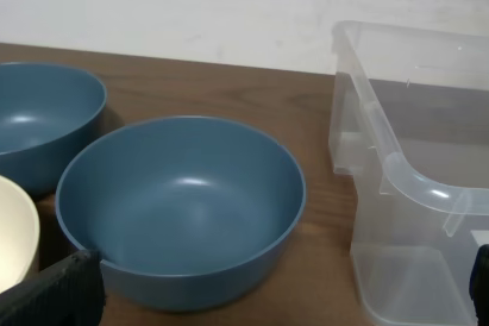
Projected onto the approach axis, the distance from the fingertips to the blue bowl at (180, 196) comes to 21.1 centimetres.
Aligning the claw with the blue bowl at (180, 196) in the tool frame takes 8.9 centimetres left and 13.0 centimetres down.
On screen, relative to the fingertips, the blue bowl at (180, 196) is higher.
